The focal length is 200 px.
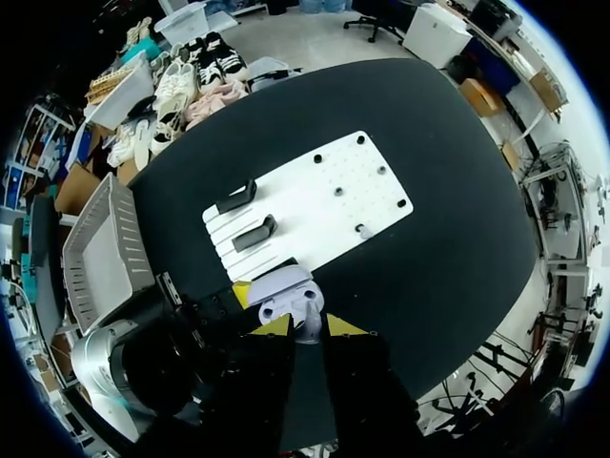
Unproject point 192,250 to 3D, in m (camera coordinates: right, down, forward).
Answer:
(-0.192, 0.018, 0.291)

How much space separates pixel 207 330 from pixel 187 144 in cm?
33.9

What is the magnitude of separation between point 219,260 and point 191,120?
0.56 metres

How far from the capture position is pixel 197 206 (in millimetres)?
296

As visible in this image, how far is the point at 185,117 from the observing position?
0.51 metres

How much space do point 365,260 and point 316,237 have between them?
0.08m

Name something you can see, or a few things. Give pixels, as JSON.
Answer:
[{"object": "small white earbud", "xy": [307, 313]}]

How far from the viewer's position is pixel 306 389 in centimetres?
27.4

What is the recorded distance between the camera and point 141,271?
10.10 inches

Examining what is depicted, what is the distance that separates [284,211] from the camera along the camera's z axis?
28.6 cm

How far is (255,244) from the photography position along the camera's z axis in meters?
0.28

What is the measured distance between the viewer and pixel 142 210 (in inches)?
11.71

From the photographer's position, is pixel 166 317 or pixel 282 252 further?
pixel 282 252

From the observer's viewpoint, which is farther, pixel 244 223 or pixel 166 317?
pixel 244 223

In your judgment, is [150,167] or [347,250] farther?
[150,167]

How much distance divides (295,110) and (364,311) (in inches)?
14.12

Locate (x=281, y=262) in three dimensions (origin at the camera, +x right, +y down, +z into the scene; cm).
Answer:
(-3.6, 3.1, 26.2)

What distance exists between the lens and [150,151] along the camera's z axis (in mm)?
537
